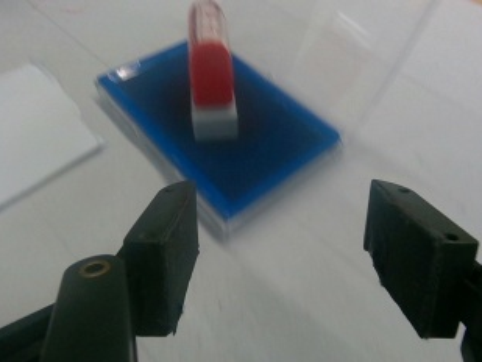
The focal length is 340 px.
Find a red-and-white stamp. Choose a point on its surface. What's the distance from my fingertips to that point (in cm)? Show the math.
Where the fingertips would meet: at (278, 206), depth: about 11.2 cm
Red-and-white stamp: at (214, 80), depth: about 16.7 cm
Ahead = object depth - fingertip depth = 16.7 - 11.2 = 5.5 cm
Right of the fingertips: about -2.7 cm
Down from the fingertips: about -5.9 cm
Distance = sqrt(ahead^2 + right^2 + down^2) = sqrt(5.5^2 + (-2.7)^2 + (-5.9)^2) = 8.5 cm
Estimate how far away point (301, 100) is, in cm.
23.1
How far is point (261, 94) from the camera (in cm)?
20.7
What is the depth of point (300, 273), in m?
0.161
